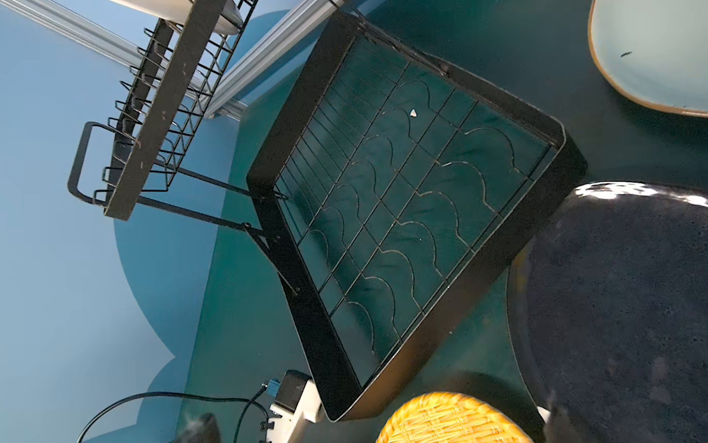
The spot at pixel (491,245) sits 24.1 cm from the camera.
Along the depth axis, the spot at pixel (171,235) lies beyond the spot at pixel (319,225) by 28.6 cm.
The spot at pixel (225,32) appears at a camera distance of 32.5 cm.
The spot at pixel (491,245) and the spot at pixel (210,318) sit about 64.9 cm from each other.
The z-distance from the camera to the spot at pixel (102,330) is 70.3 cm.
